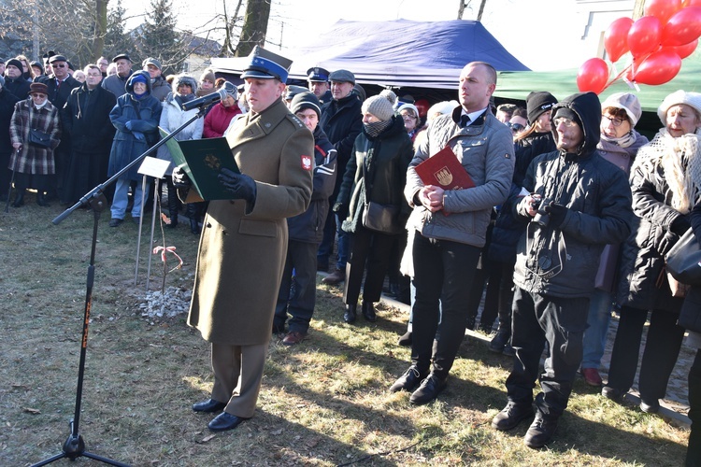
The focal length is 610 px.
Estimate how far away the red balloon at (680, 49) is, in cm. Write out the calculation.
Edge pixels: (662, 49), (698, 41)
True span ≈ 39.4 cm
Apparent span = √((698 - 662)² + (49 - 41)²) = 37 px
Distance = focal length · true span / apparent span = 610 · 39.4 / 37 = 649.6 cm
